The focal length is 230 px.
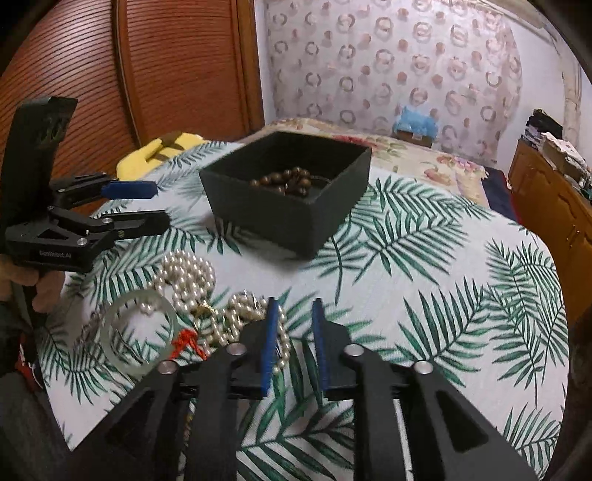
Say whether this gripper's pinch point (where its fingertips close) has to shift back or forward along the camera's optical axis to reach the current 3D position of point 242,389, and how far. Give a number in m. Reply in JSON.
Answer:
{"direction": "back", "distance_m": 0.067}

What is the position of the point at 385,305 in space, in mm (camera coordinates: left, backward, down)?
(-65, -152, 40)

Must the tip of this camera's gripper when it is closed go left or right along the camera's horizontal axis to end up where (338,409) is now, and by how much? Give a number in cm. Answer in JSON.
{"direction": "right", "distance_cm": 2.4}

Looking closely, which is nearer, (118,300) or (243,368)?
(243,368)

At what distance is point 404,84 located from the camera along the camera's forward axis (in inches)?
53.40

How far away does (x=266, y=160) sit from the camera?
0.886 ft

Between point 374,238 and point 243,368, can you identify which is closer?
point 243,368

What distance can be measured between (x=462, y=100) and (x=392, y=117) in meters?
0.682

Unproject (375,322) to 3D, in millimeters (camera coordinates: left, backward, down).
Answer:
(-55, -143, 50)

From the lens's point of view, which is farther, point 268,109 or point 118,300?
point 268,109

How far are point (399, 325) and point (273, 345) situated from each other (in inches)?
3.86

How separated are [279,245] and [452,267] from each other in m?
0.158

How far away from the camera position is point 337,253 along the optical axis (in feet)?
0.623

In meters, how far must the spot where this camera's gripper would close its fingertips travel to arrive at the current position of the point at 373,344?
0.055

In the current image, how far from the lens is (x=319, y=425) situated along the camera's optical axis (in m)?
0.100

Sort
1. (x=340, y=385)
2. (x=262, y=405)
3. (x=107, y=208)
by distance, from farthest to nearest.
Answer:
(x=107, y=208) > (x=262, y=405) > (x=340, y=385)

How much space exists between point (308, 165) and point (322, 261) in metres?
0.138

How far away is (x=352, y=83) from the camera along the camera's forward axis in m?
1.546

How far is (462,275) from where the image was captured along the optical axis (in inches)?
6.31

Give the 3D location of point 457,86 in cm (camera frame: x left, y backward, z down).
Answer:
(-130.6, -110.5, -130.8)

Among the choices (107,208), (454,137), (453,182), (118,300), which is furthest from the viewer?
(454,137)

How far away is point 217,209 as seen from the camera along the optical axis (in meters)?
0.225

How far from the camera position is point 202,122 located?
957 millimetres

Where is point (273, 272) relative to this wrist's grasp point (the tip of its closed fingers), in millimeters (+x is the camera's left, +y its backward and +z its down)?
(18, -51, -18)

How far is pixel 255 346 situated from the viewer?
81mm

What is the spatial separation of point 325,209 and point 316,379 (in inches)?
4.61

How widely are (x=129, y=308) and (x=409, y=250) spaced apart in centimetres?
25.5
